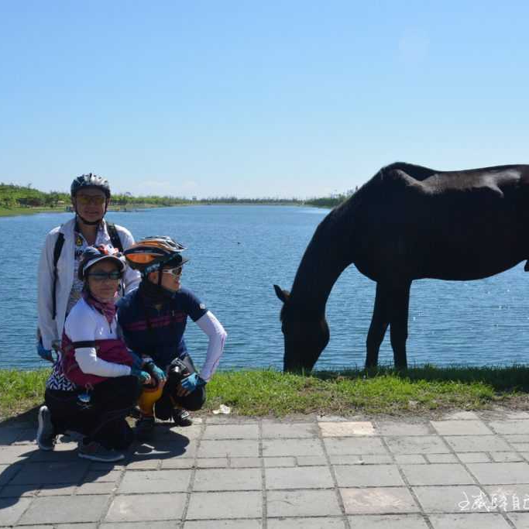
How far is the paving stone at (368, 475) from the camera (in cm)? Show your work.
Edge pixels: (335, 476), (400, 475)
True size ≈ 38.7 cm
Apparent size = sqrt((400 - 335)^2 + (476 - 475)^2) = 65 px
Focal length ≈ 640 px
Distance = focal length * true size / apparent size = 640 * 38.7 / 65 = 381.0 cm
